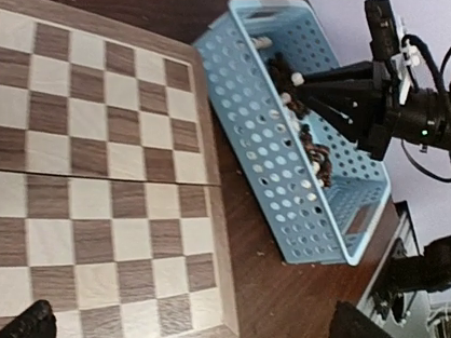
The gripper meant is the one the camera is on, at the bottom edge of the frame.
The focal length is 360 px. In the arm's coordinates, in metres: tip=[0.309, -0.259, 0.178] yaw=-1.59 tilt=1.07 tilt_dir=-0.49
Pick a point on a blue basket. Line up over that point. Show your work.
Blue basket: pixel (311, 217)
Going straight down, the gripper lands at: (43, 307)
Error right in the image ≈ 0.238 m
Error up in the image ≈ 0.090 m
Image right, in the arm's axes = (cos(yaw), sin(yaw)) = (cos(-1.59), sin(-1.59)) = (-0.019, -1.000)
Image up, in the arm's axes = (-sin(yaw), cos(yaw)) = (1.000, -0.019)
Move = error right × image right + error up × image up = 0.238 × (-0.019, -1.000) + 0.090 × (1.000, -0.019) = (0.085, -0.240) m
Target = tip + move = (0.309, -0.259) + (0.085, -0.240) = (0.394, -0.499) m
Length of the move = √(0.085² + (-0.240)²) = 0.255 m
Lined up to begin with (within 0.02 m)? 0.255 ≥ 0.02, so no
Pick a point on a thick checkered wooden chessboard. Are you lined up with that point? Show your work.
Thick checkered wooden chessboard: pixel (32, 159)
Going straight down, the gripper lands at: (43, 307)
Error right in the image ≈ -0.021 m
Error up in the image ≈ 0.092 m
Image right, in the arm's axes = (cos(yaw), sin(yaw)) = (cos(-1.59), sin(-1.59)) = (-0.019, -1.000)
Image up, in the arm's axes = (-sin(yaw), cos(yaw)) = (1.000, -0.019)
Move = error right × image right + error up × image up = -0.021 × (-0.019, -1.000) + 0.092 × (1.000, -0.019) = (0.092, 0.019) m
Target = tip + move = (0.309, -0.259) + (0.092, 0.019) = (0.401, -0.240) m
Length of the move = √(0.092² + 0.019²) = 0.094 m
Lined up (within 0.02 m)? 0.094 ≥ 0.02, so no
